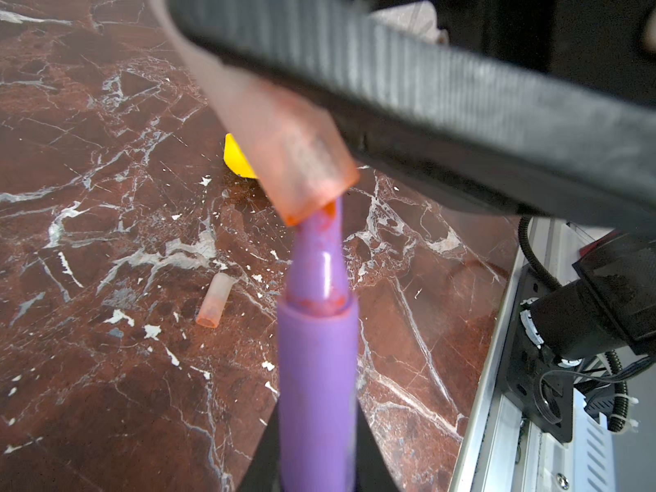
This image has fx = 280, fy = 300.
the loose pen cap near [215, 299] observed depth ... 20 centimetres.
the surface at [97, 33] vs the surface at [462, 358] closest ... The surface at [462, 358].
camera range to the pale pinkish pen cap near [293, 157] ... 4 centimetres.
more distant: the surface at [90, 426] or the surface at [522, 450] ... The surface at [522, 450].
